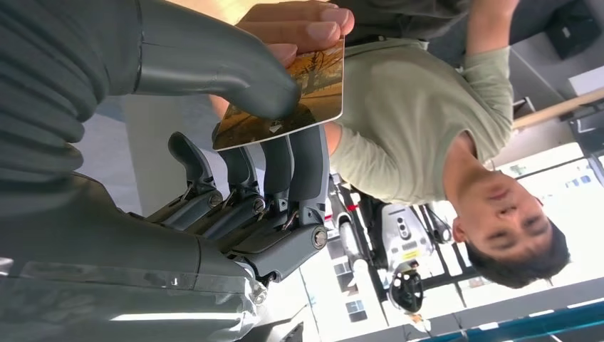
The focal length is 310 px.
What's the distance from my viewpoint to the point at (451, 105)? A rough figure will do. Its depth is about 58 cm.
